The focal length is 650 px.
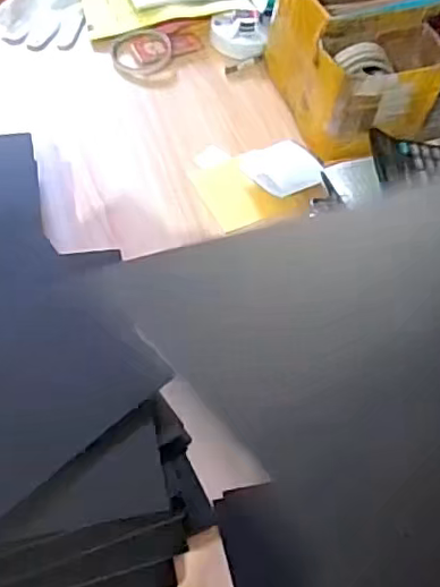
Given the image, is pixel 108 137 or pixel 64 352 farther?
pixel 108 137

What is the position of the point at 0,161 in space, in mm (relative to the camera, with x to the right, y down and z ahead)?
(-246, -148, 712)

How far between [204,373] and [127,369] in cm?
7.4

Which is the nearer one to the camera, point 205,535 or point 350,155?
point 205,535

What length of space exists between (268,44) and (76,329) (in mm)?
520

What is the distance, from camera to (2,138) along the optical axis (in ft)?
2.41

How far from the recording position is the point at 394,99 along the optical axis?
729 millimetres

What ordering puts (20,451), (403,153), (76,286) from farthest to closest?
(403,153) > (76,286) > (20,451)

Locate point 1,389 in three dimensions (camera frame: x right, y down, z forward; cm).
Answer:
(-17.6, 7.7, 51.5)

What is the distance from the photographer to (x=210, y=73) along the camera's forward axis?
0.88 metres

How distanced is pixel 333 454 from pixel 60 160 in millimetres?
462

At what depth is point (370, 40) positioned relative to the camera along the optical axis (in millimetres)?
754

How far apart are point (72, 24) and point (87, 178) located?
0.29m

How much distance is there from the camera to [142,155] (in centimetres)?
78.8

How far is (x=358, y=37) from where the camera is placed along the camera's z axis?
0.75 m

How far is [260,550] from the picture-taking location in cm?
55.6

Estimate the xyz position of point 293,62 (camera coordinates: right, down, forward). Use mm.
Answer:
(93, -294, 827)

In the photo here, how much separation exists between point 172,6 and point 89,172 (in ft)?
1.07

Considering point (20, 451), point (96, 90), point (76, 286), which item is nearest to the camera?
point (20, 451)

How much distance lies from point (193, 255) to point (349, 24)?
344 mm

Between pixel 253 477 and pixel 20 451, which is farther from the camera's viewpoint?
pixel 253 477

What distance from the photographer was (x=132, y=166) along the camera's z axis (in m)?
0.78

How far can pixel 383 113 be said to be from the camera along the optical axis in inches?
29.44
